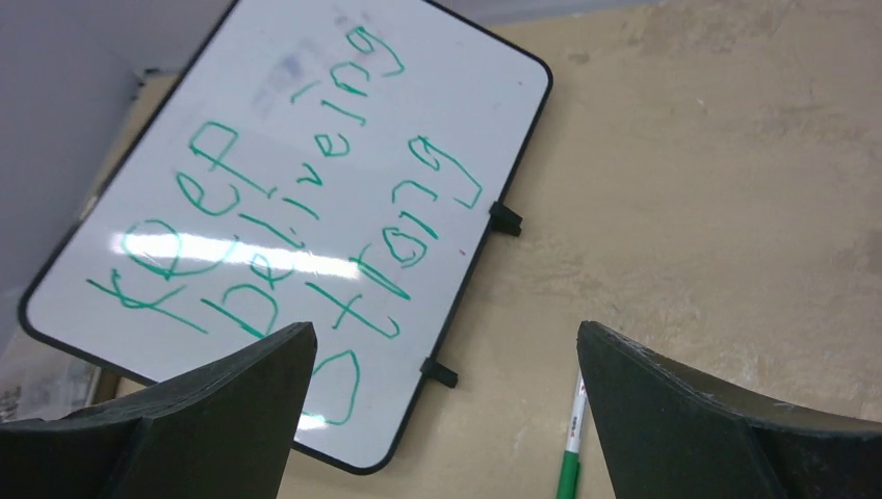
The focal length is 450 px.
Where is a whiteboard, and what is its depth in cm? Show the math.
Pixel: (303, 114)
Edges: (145, 132), (471, 271)
Size in the image = √((471 − 145)² + (271 − 132)²) = 354 px
Real size ≈ 29.4 cm
Distance from the camera = focal length × real size / size in the image = 450 × 29.4 / 354 = 37.4 cm
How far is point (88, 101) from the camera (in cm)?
72.6
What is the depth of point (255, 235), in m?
0.37
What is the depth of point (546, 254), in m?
0.41
